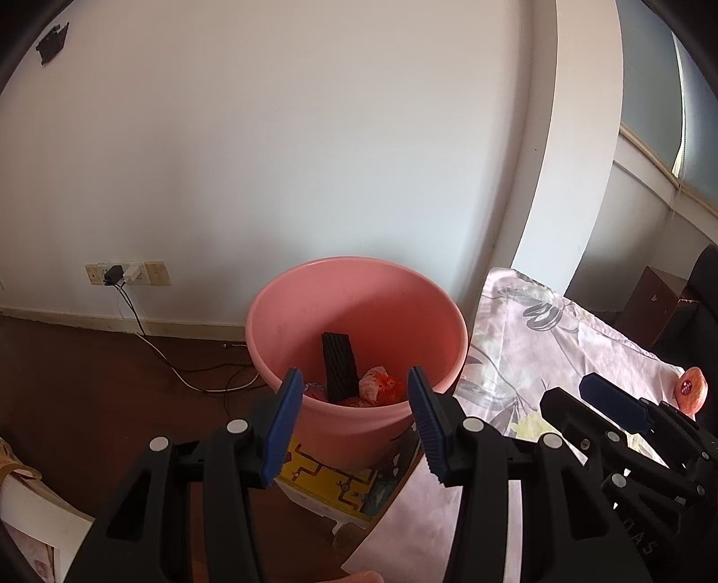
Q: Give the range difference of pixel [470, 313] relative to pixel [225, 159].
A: ~33.5 cm
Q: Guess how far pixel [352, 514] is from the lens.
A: ~30.5 cm
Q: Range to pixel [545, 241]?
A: ~58.9 cm
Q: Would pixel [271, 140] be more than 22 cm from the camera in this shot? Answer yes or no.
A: Yes
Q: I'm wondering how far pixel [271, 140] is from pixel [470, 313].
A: ~78.3 cm
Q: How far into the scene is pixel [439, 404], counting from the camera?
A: ~8.9 cm
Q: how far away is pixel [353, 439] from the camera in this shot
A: ~24.0 cm
